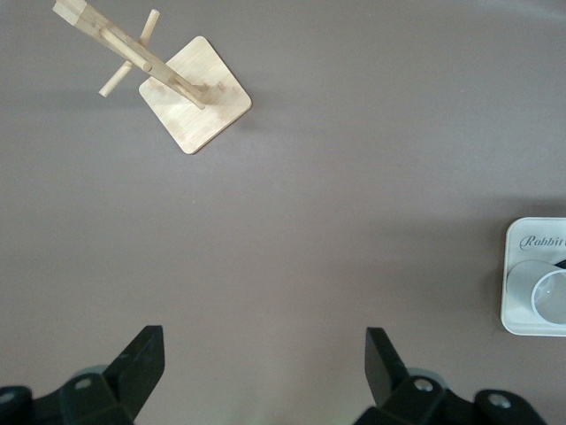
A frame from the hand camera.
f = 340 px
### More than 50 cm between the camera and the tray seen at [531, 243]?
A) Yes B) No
A

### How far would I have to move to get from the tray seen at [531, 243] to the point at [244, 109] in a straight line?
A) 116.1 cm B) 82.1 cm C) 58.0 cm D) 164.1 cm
C

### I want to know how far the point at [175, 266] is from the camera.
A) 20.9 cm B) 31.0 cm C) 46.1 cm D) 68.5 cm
D

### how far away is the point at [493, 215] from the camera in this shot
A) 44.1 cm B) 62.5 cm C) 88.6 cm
B

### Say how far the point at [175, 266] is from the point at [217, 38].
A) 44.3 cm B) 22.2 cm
A

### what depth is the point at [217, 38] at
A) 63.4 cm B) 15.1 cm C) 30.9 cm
A

